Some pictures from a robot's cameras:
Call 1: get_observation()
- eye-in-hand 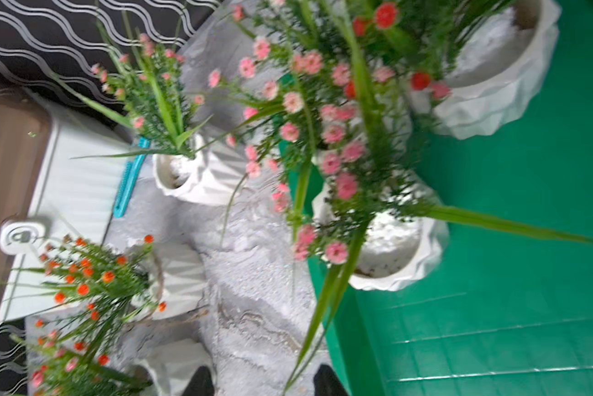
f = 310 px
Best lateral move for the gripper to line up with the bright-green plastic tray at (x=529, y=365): right.
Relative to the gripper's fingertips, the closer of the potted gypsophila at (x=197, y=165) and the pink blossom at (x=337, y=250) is the pink blossom.
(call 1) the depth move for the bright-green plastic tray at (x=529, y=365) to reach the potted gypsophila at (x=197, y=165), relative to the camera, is farther
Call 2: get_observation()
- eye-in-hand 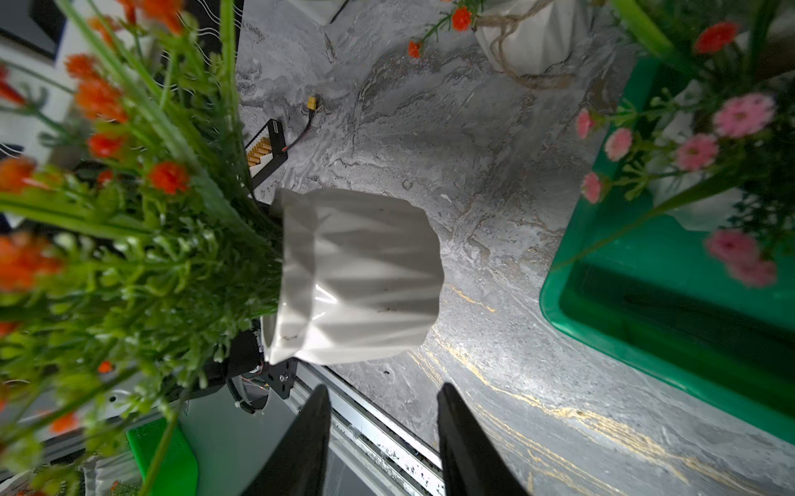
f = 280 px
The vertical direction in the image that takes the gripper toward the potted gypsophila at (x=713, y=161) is up.
